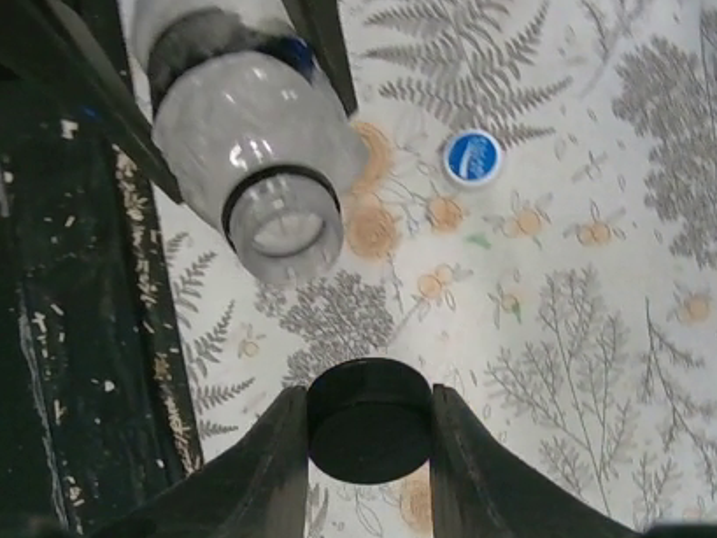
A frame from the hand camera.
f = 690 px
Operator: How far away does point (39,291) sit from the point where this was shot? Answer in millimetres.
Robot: 397 mm
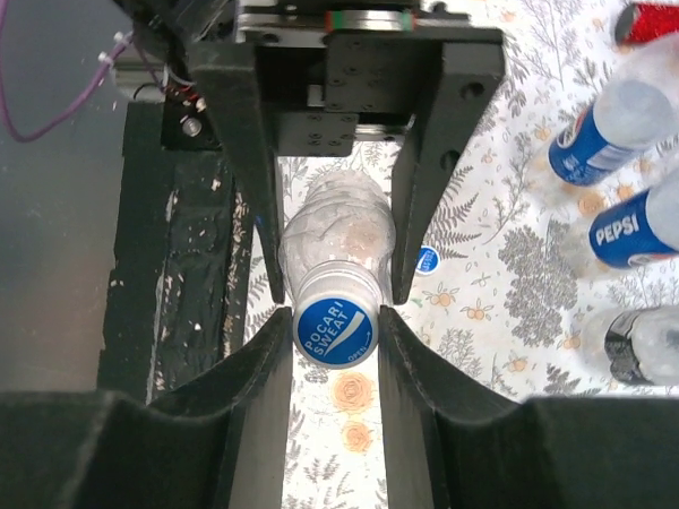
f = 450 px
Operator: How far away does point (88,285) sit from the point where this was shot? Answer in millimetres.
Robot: 454 mm
